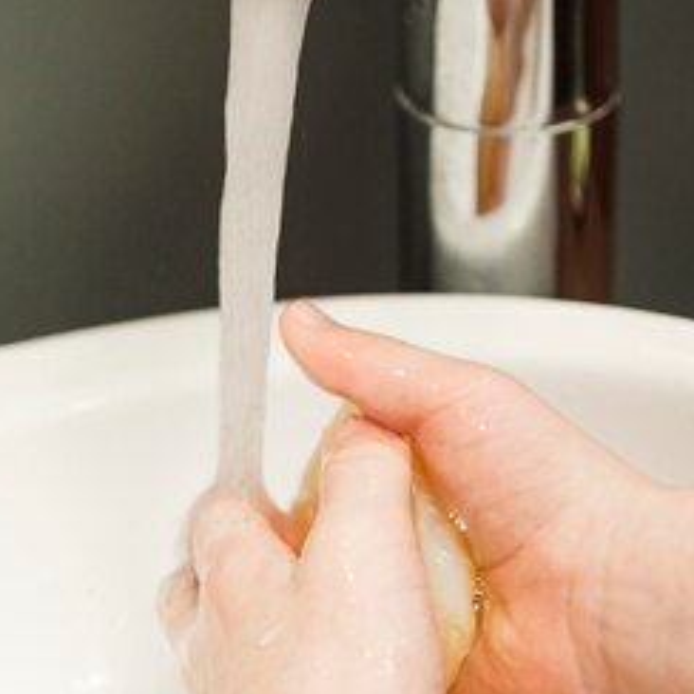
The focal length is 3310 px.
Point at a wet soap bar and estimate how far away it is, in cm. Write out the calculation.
Location: (436, 558)
Opposite edges: (319, 442), (473, 641)
Apparent size = sqrt((473 - 319)**2 + (641 - 442)**2) = 252 px
Actual size ~ 6.6 cm
Distance = focal length * actual size / apparent size = 3310 * 6.6 / 252 = 86.7 cm
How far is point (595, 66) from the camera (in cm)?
92.0
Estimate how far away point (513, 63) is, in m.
0.910
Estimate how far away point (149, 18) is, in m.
0.987
